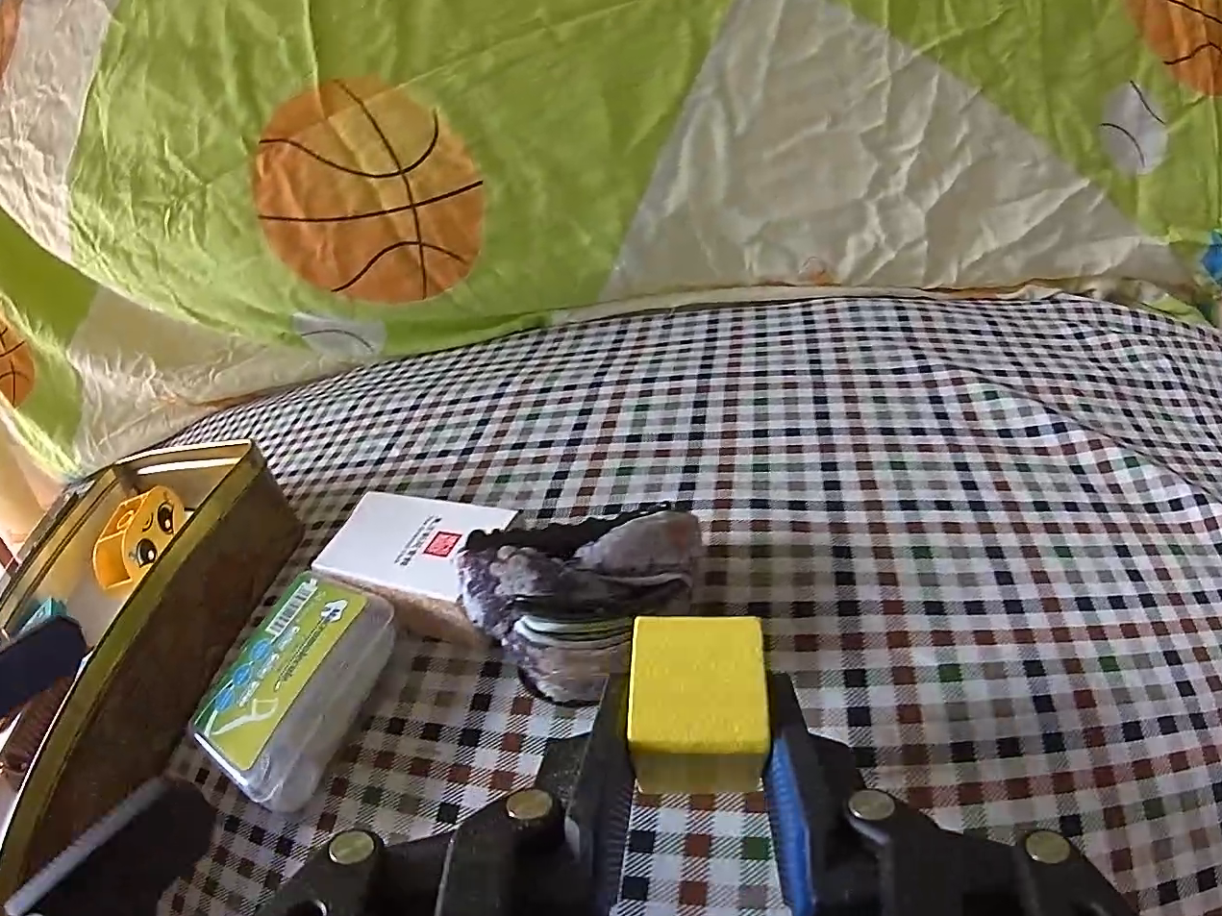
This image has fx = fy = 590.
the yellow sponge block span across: 2.4 cm
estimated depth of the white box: 18.4 cm
